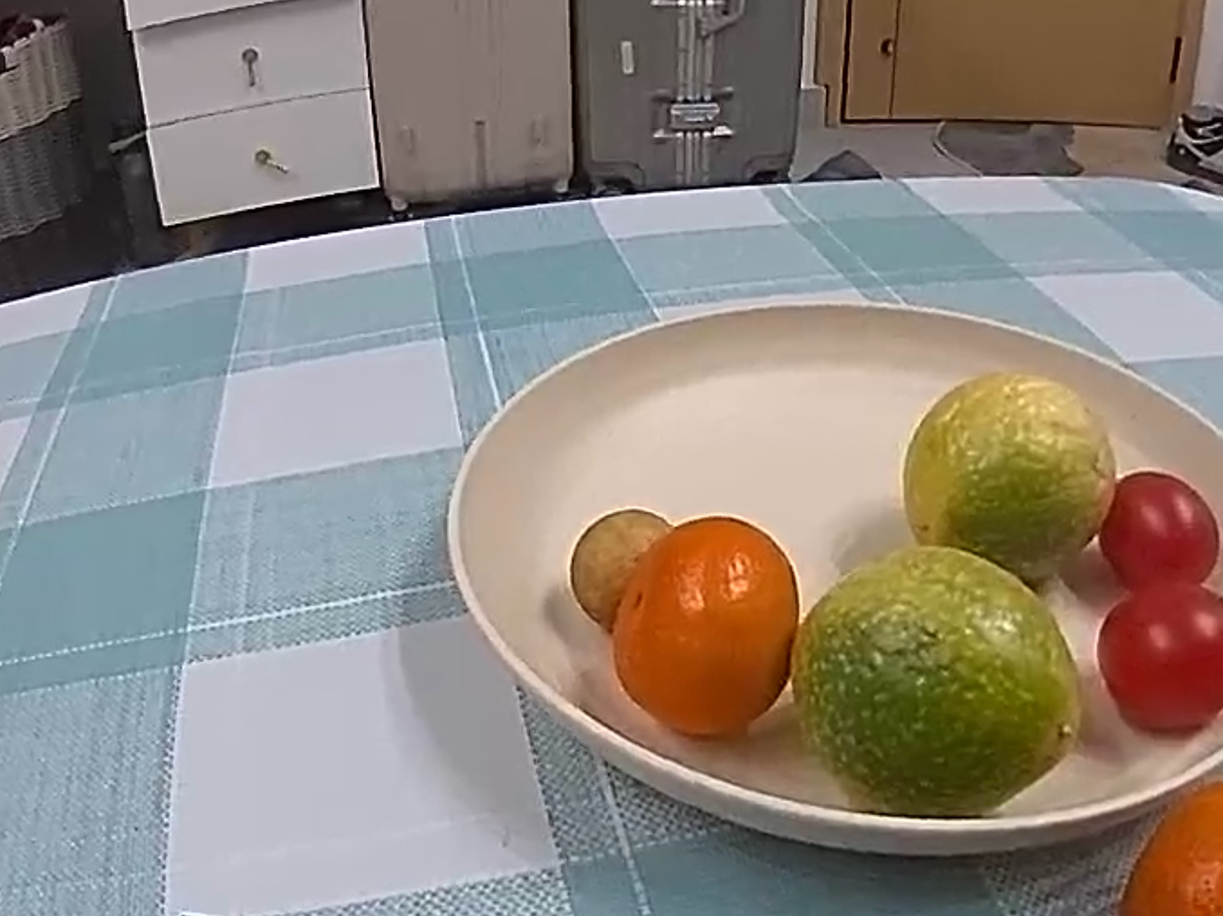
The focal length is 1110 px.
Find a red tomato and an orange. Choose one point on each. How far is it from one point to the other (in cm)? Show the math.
Red tomato: pixel (1178, 655), depth ≈ 21.0 cm
Orange: pixel (708, 622), depth ≈ 19.9 cm
Offset across the image ≈ 9.4 cm
Depth offset = 21.0 − 19.9 = 1.1 cm
Straight-line distance = √(offset across the image² + depth offset²) = √(9.4² + 1.1²) = 9.5 cm
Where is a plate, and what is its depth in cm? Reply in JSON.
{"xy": [776, 419], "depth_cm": 31.2}
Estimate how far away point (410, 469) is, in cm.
30.4
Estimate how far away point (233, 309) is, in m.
0.39
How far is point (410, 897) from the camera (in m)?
0.20
